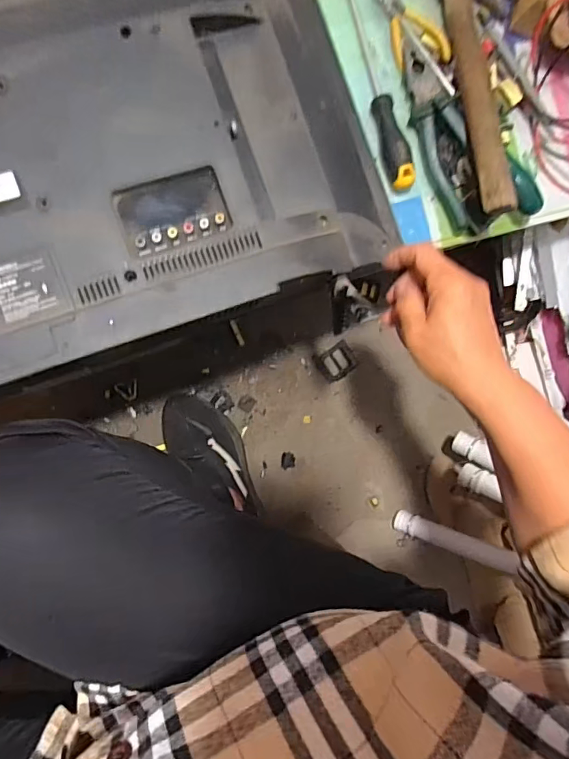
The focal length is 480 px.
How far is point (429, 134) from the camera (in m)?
0.495
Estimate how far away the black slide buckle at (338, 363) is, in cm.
79.9
